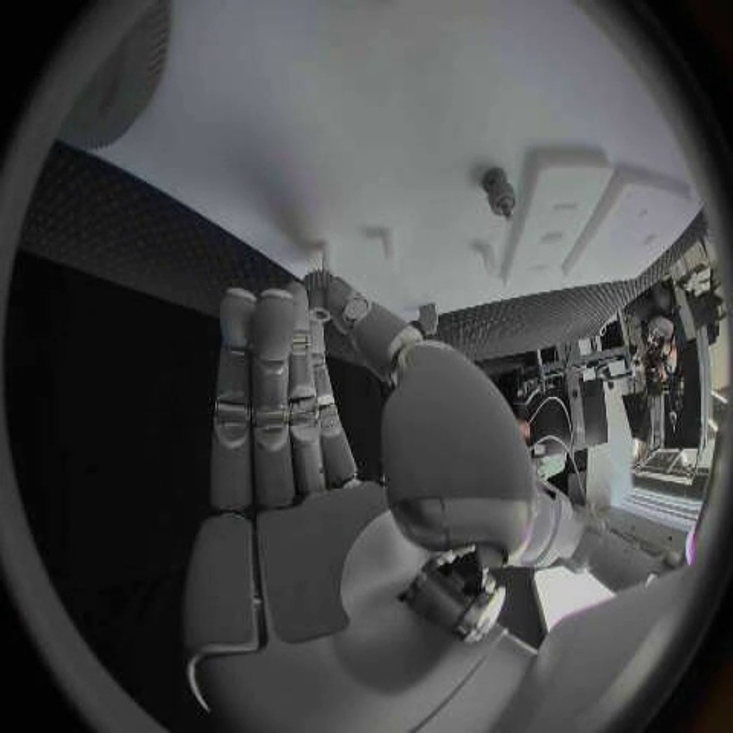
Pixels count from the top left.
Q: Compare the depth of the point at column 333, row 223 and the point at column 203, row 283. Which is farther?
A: the point at column 203, row 283
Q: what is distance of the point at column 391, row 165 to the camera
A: 7.5cm
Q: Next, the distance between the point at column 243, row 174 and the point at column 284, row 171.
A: 2.0cm
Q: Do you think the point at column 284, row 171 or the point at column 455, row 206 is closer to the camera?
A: the point at column 284, row 171
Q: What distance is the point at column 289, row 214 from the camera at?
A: 9.6cm
